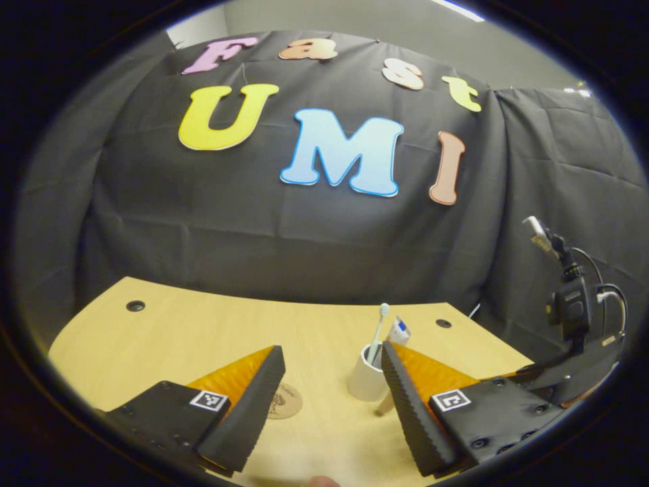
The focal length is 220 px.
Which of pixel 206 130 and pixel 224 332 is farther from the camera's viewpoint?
pixel 206 130

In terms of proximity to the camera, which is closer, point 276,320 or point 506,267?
point 276,320

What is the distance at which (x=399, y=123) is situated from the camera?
717mm

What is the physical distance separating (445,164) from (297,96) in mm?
675

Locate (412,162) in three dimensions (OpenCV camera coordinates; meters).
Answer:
(0.342, -0.369, 0.756)

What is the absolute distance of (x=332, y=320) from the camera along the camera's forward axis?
59.6 cm

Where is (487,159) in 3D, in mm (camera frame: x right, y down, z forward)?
(799, -486, 772)

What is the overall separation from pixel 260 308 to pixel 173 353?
313 millimetres

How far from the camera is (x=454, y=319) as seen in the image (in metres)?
0.668

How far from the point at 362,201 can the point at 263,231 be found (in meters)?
0.374

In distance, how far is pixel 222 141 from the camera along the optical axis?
63.5cm

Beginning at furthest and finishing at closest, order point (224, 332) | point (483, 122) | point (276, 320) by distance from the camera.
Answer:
point (483, 122)
point (276, 320)
point (224, 332)

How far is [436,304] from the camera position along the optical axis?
0.804 meters

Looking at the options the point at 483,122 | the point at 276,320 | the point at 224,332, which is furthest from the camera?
the point at 483,122

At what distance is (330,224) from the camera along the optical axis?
2.502 feet

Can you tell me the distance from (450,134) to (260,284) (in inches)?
43.01

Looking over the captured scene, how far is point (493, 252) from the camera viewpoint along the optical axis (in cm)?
84.9

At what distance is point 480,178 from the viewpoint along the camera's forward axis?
0.794 meters

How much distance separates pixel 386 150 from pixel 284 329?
2.519 ft

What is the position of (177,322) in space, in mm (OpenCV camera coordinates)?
(-380, 224, 425)

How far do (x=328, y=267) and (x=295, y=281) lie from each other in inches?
5.26

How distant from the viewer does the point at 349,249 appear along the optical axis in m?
0.791

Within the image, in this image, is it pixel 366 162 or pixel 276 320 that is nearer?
pixel 276 320
